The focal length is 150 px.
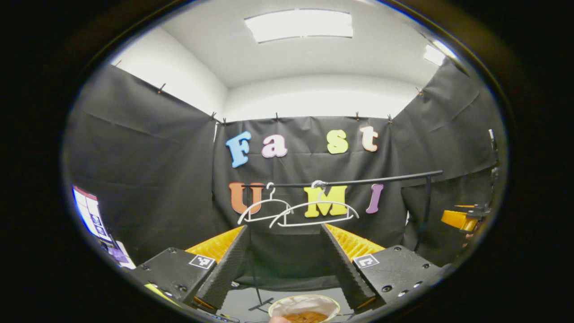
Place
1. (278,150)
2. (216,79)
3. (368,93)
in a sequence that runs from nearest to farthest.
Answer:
(278,150) → (368,93) → (216,79)

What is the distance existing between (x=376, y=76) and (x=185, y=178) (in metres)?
2.80

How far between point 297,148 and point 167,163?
3.188 ft

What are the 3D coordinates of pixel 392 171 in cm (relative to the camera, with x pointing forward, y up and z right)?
(90.9, -7.4, 85.2)

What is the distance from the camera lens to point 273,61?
1579 mm

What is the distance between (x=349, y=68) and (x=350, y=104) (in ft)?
2.65

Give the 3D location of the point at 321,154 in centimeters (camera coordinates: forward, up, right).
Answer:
(104.8, 7.3, 26.5)

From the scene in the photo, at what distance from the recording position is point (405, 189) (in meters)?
0.79

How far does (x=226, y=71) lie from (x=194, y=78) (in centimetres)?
60.2

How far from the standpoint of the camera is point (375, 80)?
1.48 meters

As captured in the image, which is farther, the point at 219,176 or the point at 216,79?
the point at 216,79

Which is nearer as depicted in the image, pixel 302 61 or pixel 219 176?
pixel 219 176

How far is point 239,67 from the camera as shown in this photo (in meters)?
1.67

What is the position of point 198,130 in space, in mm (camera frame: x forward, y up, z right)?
(1028, 321, -758)

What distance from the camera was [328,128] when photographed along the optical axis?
3.563 ft

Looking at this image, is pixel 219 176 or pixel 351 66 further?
pixel 351 66

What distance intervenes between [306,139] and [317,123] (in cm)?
18.9

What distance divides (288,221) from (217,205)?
0.60 metres

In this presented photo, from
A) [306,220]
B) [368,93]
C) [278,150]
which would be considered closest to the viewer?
[306,220]

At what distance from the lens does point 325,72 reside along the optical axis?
171.5cm

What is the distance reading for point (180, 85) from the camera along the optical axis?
1.15m

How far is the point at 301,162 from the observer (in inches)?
41.58

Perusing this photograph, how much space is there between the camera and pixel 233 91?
82.01 inches
